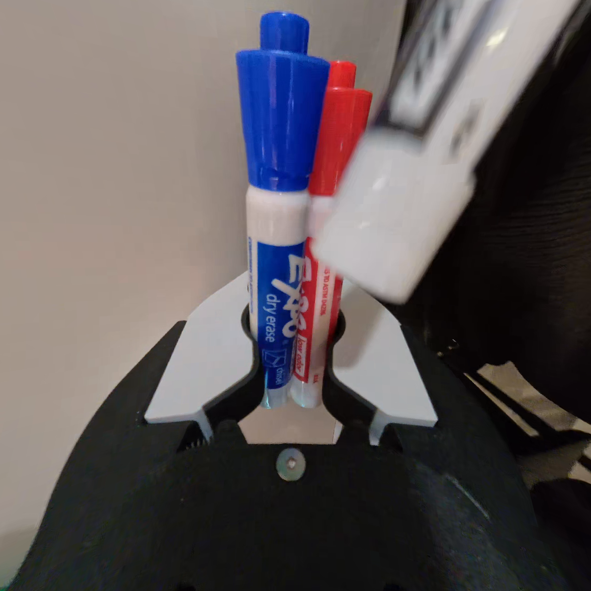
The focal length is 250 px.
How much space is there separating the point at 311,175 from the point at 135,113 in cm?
12.0

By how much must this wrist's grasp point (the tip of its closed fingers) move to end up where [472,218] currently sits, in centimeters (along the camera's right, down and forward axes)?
(15.7, -5.9, 7.3)

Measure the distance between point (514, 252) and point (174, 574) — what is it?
0.26m

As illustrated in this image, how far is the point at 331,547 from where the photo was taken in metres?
0.04

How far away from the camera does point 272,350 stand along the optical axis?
9.0 cm

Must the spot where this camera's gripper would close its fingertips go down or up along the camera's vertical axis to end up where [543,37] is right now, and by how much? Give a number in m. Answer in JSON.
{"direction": "up", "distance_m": 0.021}

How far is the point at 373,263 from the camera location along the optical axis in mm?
37

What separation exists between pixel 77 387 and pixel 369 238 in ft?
0.76

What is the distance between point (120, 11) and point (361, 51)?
117 mm

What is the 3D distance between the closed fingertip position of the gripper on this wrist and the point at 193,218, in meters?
0.07

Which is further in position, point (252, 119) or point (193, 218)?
point (193, 218)

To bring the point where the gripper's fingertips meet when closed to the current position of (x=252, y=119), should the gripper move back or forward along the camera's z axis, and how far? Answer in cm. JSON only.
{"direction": "back", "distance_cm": 9.2}

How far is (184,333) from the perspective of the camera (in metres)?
0.09

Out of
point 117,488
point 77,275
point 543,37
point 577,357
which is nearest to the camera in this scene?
point 543,37

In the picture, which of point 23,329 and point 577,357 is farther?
point 577,357

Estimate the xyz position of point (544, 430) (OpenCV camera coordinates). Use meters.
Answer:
(0.293, 0.158, 0.291)

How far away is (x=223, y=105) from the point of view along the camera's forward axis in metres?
0.13

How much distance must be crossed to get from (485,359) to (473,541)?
12.26 inches

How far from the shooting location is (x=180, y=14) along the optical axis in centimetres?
11.5

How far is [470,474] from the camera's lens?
0.171ft

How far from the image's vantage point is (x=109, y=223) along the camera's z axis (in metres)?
0.14

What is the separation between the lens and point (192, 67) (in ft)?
0.41

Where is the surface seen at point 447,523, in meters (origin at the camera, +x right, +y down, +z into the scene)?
(0.026, 0.039, 0.043)

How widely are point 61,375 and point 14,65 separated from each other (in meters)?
0.17

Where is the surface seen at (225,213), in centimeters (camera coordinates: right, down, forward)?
(-4.3, -5.1, 15.3)

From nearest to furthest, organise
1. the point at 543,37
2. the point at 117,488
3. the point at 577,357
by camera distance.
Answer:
the point at 543,37, the point at 117,488, the point at 577,357

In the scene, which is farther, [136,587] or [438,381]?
[438,381]
